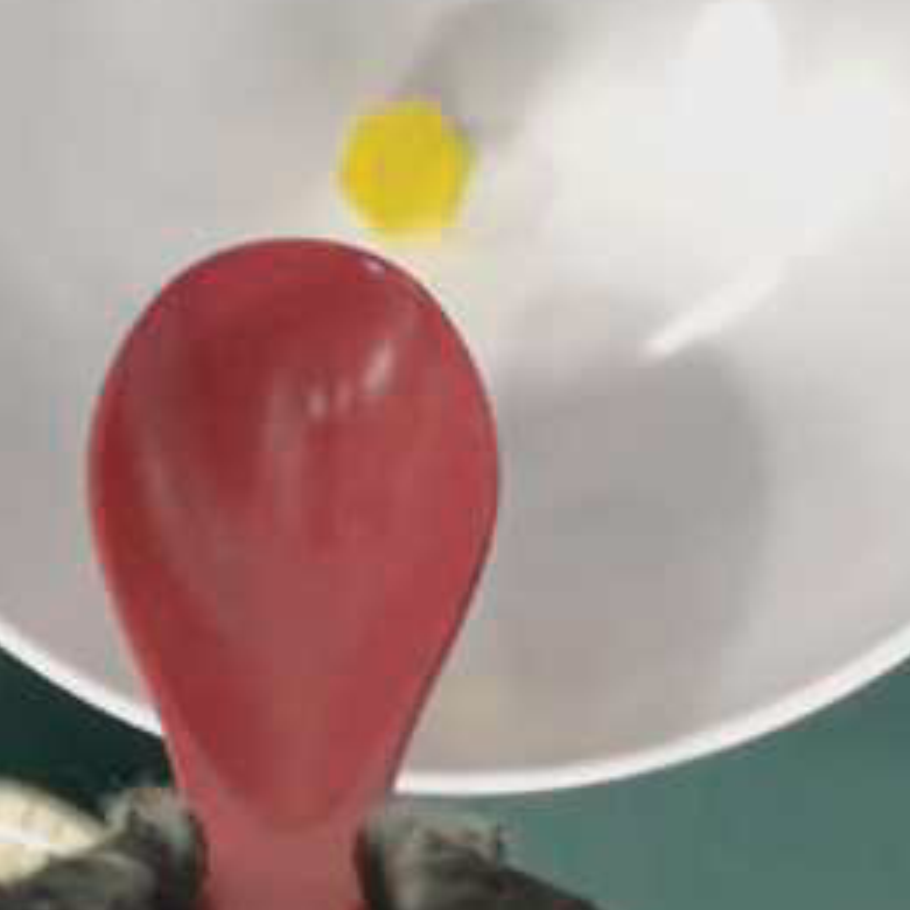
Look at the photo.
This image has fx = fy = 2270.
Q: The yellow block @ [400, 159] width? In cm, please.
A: 1.4 cm or so.
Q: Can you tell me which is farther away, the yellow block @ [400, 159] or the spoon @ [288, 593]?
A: The yellow block lies farther out.
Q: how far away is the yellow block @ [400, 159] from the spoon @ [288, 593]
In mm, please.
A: The distance is about 96 mm.
